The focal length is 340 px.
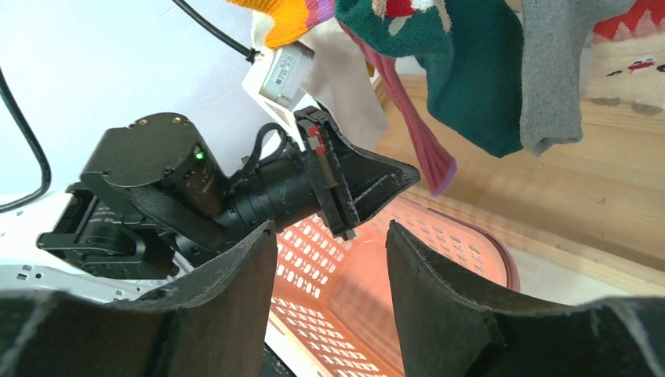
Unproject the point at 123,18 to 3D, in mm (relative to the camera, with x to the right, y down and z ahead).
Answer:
(-394, -316, 622)

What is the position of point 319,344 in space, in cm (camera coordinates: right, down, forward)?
(-1.8, 17.2, 37.3)

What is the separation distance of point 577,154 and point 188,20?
29.44 inches

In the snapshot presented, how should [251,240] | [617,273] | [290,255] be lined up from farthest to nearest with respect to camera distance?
[290,255], [617,273], [251,240]

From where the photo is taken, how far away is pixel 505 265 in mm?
288

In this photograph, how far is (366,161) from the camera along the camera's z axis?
27.6cm

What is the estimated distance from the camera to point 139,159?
18.5 cm

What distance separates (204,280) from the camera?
0.274 ft

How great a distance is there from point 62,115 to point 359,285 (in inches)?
24.06

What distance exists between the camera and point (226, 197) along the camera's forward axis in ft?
0.77

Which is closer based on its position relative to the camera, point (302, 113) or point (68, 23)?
point (302, 113)

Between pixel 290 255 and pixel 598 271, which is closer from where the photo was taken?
pixel 598 271

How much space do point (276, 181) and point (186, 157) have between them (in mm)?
73

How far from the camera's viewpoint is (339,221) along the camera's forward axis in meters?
0.26

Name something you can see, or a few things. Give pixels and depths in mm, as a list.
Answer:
- grey sock (549,78): 211 mm

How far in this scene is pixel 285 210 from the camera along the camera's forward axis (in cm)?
24.7

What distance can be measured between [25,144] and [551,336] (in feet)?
2.61

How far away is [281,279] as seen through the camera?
46.8cm
